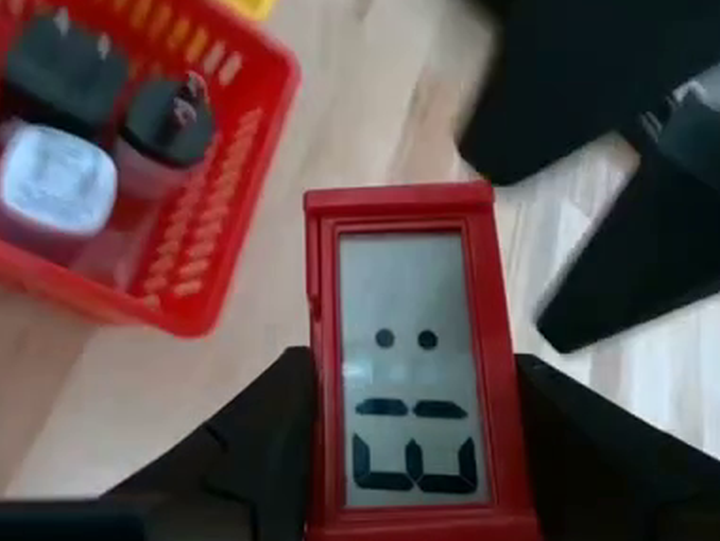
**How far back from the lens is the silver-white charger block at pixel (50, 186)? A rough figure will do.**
17 centimeters

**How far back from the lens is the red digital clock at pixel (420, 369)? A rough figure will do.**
9 centimeters

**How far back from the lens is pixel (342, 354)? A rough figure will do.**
10 centimeters

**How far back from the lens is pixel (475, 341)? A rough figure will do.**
9 centimeters

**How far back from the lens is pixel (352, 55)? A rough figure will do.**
33 centimeters

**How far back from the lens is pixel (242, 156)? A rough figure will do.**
21 centimeters

